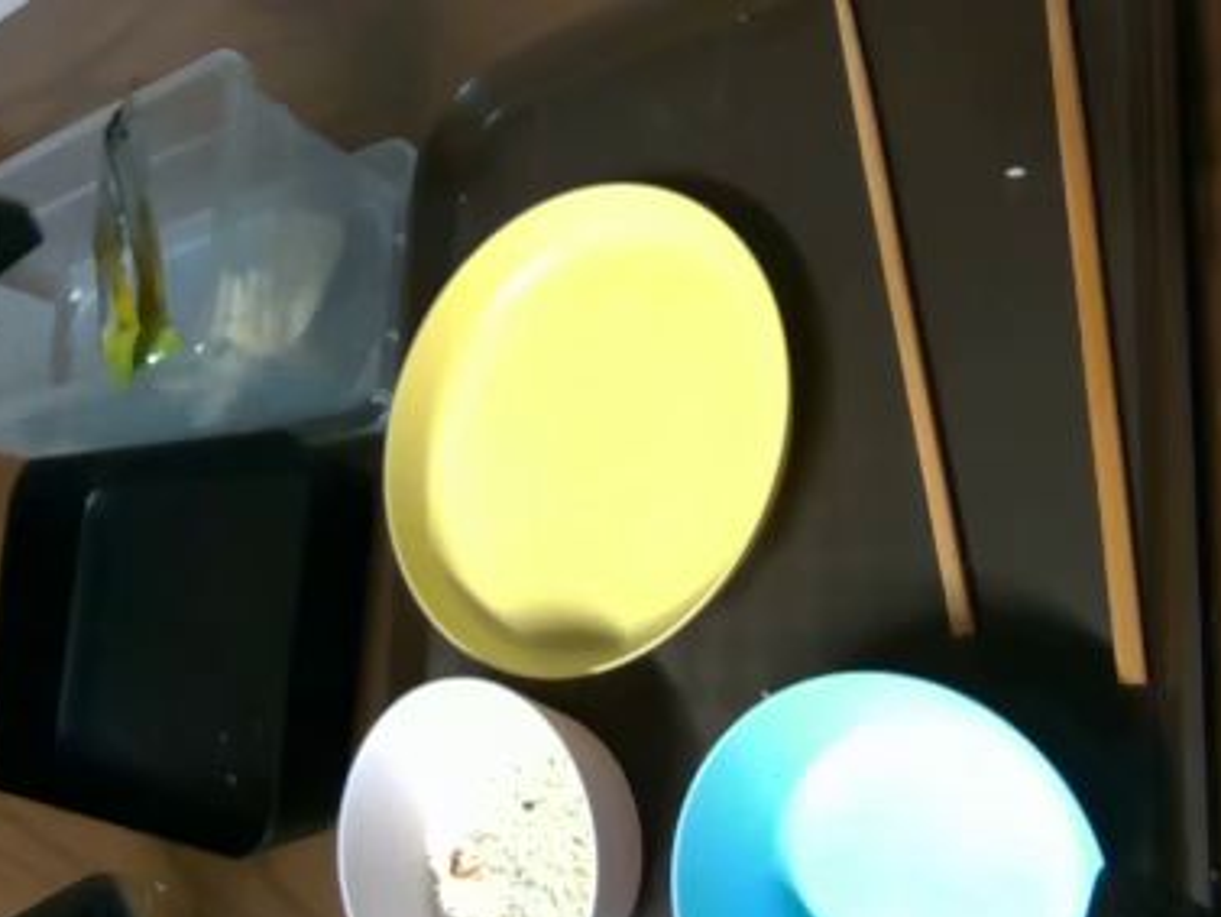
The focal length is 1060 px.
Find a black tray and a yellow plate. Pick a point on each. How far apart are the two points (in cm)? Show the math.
Black tray: at (681, 98), depth ~ 39.8 cm
Yellow plate: at (587, 416), depth ~ 40.5 cm
Difference in the image plane ~ 12.5 cm
Depth difference = 40.5 - 39.8 = 0.7 cm
Straight-line distance = sqrt(difference in the image plane**2 + depth difference**2) = sqrt(12.5**2 + 0.7**2) = 12.5 cm
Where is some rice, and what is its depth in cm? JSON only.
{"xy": [510, 853], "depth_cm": 38.8}
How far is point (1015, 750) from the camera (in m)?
0.263
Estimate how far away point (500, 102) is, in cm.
45.2
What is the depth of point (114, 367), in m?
0.413
